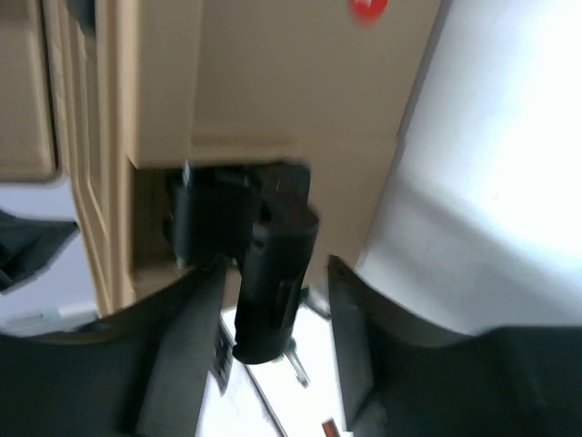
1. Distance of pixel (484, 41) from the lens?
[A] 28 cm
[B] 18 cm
B
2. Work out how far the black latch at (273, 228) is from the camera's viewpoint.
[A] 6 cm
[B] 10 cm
B
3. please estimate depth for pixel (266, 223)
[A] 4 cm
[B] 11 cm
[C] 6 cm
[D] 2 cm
B
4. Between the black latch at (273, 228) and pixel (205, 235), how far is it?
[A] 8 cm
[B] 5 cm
B
